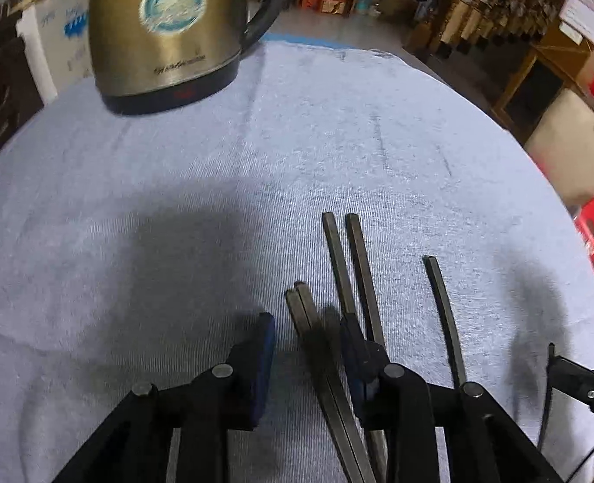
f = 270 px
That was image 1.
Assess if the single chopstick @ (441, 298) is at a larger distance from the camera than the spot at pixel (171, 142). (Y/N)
N.
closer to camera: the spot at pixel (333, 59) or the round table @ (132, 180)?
The round table @ (132, 180).
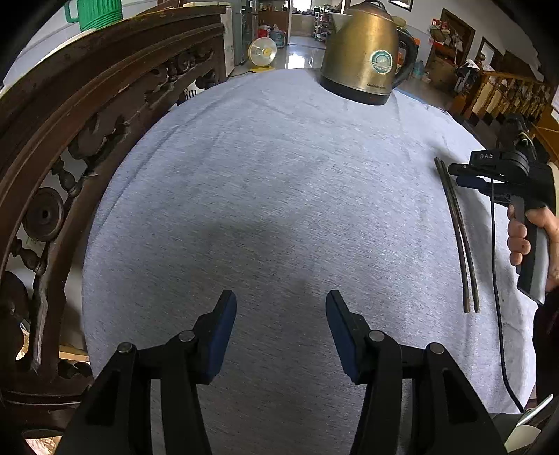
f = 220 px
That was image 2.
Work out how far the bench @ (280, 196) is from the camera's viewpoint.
Approximately 21.1 cm.
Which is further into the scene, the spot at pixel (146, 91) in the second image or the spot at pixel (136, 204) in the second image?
The spot at pixel (146, 91) in the second image.
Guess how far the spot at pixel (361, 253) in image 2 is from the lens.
Approximately 18.5 cm.
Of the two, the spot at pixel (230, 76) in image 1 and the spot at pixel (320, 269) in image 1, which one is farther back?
The spot at pixel (230, 76) in image 1.
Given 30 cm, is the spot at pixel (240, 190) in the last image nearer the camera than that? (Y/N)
Y.
